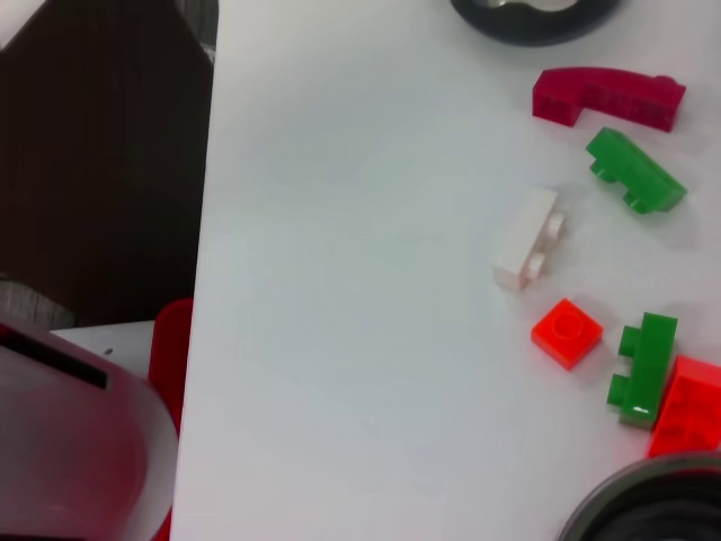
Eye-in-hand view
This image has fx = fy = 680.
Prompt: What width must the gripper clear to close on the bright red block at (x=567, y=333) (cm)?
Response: approximately 1.6 centimeters

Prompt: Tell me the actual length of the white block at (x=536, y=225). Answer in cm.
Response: approximately 3.5 centimeters

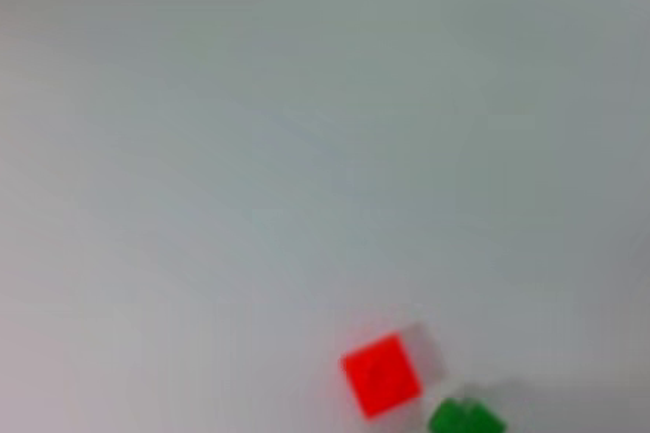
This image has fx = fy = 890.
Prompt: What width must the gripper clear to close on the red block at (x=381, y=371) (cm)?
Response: approximately 1.5 centimeters

